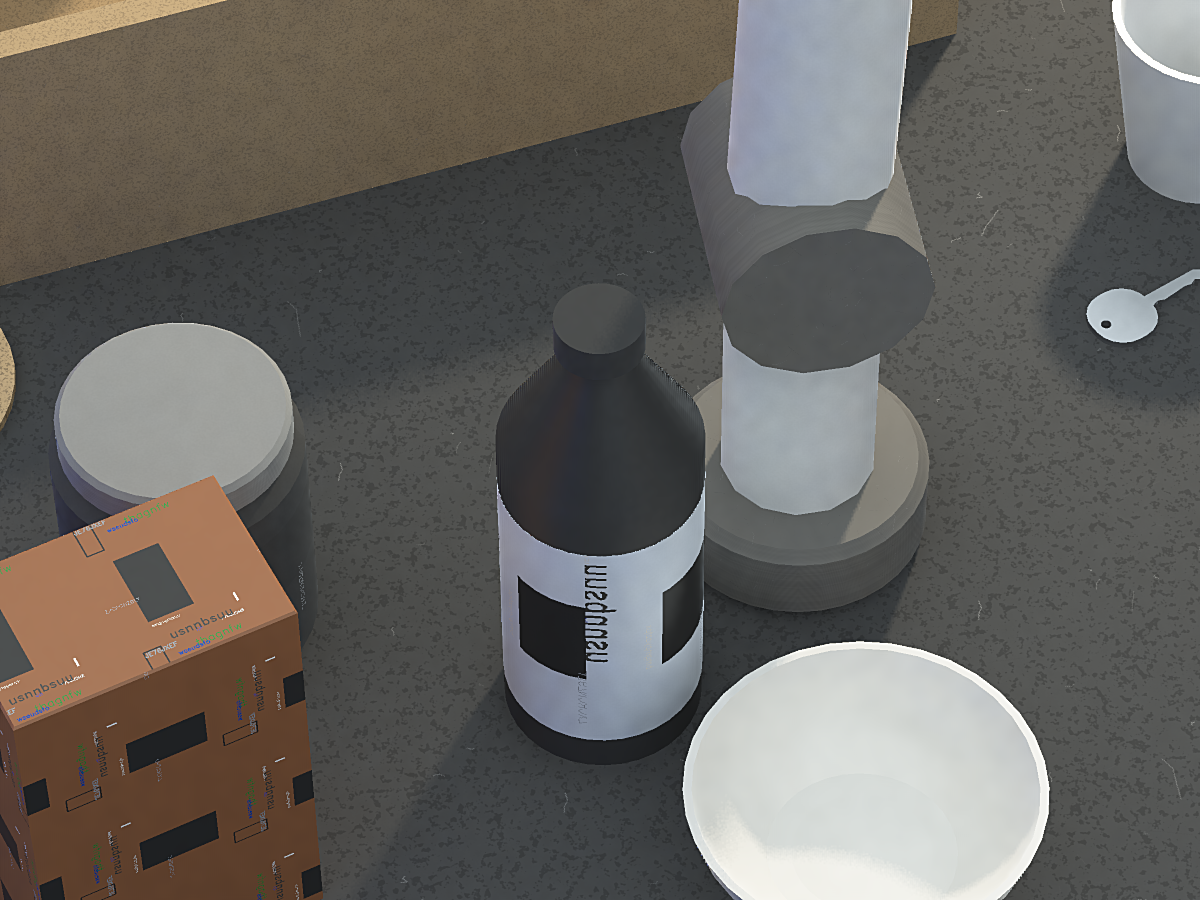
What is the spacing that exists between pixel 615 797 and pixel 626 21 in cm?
32.3

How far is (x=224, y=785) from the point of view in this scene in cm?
162.9

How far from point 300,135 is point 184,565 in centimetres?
32.4

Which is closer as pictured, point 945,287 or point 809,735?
point 809,735

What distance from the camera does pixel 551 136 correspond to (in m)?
1.925

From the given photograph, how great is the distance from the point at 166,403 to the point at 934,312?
32.5 cm

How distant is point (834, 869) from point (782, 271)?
0.699ft

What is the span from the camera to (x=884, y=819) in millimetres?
1721

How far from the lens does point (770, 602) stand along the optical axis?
177.5 centimetres

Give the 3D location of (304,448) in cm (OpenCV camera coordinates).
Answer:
(-10.1, -0.1, 171.0)

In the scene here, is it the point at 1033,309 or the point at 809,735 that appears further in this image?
the point at 1033,309

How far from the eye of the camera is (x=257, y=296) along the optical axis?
6.161 feet

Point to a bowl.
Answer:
(865, 780)

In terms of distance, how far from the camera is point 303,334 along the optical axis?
1.866m

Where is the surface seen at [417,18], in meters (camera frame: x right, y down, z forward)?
(-0.068, -0.160, 1.850)

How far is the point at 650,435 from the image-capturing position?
1629 mm

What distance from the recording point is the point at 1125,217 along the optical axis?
190.0 centimetres

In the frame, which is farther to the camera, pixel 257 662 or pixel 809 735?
pixel 809 735
